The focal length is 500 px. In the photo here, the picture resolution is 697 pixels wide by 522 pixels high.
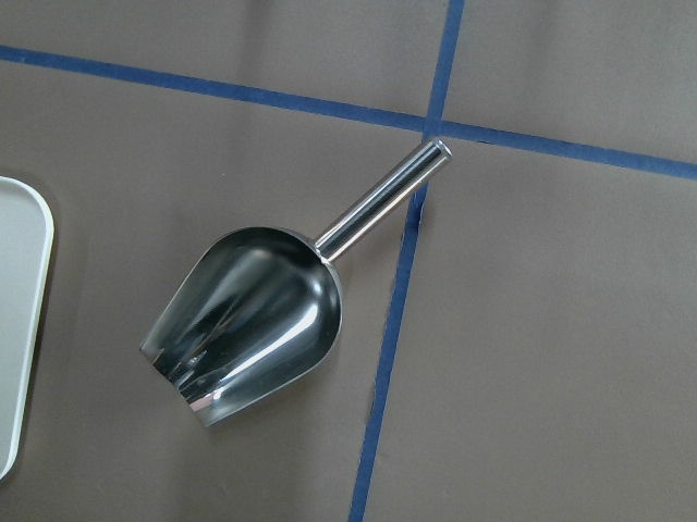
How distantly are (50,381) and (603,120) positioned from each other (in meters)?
0.421

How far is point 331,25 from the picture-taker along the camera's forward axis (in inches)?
13.26

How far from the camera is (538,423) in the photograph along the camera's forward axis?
0.340m

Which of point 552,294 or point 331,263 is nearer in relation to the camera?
point 331,263

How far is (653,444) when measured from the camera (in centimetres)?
33.6

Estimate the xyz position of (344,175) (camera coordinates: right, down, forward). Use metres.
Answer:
(-0.004, -0.057, 0.341)

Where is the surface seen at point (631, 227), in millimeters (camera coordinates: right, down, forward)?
(185, -21, 331)

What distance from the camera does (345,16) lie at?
1.103ft

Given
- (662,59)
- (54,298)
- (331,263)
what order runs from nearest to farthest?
(331,263) < (662,59) < (54,298)

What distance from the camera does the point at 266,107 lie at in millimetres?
342

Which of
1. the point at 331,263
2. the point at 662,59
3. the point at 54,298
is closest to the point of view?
the point at 331,263

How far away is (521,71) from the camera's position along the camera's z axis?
331 millimetres

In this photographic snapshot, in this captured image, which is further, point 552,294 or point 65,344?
point 65,344

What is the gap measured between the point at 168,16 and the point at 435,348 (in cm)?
29.0

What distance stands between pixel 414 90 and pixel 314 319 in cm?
16.5

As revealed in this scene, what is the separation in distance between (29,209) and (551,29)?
0.373 m

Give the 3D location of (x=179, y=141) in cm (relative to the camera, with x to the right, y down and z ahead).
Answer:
(-11.7, -8.1, 34.6)

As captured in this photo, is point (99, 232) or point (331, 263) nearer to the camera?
point (331, 263)

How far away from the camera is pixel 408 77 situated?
335 millimetres

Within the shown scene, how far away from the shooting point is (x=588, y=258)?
0.333 meters

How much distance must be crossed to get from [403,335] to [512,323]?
0.073 meters

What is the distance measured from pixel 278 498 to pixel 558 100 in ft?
1.087

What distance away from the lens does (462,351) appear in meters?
0.341
